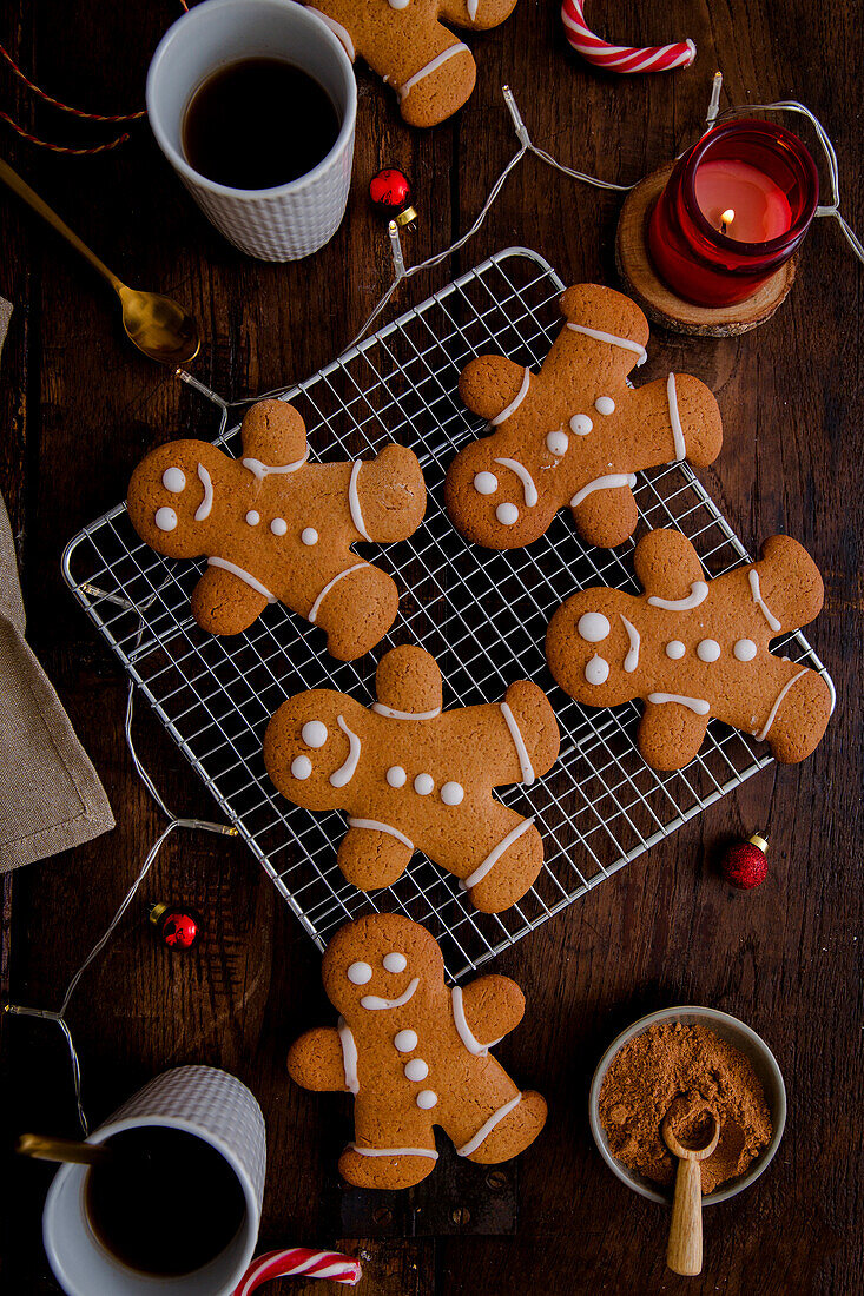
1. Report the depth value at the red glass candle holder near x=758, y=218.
About 47.5 cm
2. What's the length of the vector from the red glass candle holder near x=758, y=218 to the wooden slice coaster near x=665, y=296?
About 4.9 cm
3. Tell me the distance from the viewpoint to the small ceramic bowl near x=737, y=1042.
About 48.2 cm
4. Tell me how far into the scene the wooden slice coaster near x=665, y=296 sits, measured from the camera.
About 48.8 cm
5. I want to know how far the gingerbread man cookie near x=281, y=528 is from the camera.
About 44.7 cm
